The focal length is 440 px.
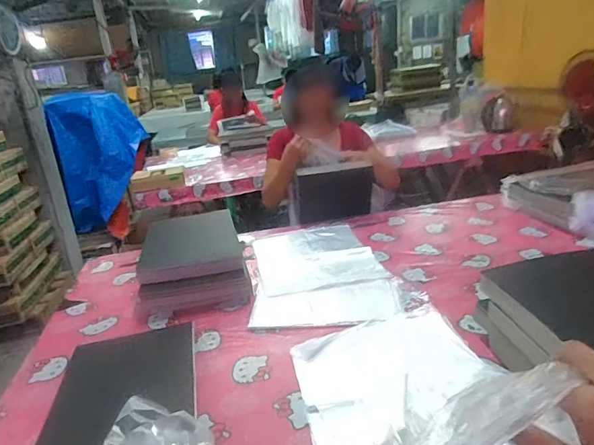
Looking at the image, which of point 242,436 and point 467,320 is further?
point 467,320

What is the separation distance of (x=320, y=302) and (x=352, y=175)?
0.627 metres

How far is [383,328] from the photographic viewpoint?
2.993 feet

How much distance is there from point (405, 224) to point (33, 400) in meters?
1.155

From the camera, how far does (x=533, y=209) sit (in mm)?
1439

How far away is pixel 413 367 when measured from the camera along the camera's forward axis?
78.6 centimetres

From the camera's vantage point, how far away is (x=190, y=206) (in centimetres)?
244.9

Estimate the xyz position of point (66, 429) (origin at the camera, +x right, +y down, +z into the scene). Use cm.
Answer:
(-38.3, 34.4, 71.0)

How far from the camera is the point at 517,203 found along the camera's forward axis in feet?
4.910

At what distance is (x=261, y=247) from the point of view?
140.0 centimetres

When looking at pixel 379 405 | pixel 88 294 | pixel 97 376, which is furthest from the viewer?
pixel 88 294

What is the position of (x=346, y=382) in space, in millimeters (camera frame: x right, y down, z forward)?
(85, 281, 776)

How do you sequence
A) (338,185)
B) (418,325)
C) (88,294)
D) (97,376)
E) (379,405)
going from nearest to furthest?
(379,405), (97,376), (418,325), (88,294), (338,185)

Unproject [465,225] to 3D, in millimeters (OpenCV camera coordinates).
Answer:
(533, 9, 1425)

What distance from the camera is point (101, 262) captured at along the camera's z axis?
1.418m

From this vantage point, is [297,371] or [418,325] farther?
[418,325]

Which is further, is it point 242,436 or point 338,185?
point 338,185

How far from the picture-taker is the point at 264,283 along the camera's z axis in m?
1.162

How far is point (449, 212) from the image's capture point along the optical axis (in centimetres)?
156.3

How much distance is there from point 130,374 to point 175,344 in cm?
9.9

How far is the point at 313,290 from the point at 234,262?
0.699 feet

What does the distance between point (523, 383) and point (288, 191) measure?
1461mm

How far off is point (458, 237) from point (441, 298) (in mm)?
387
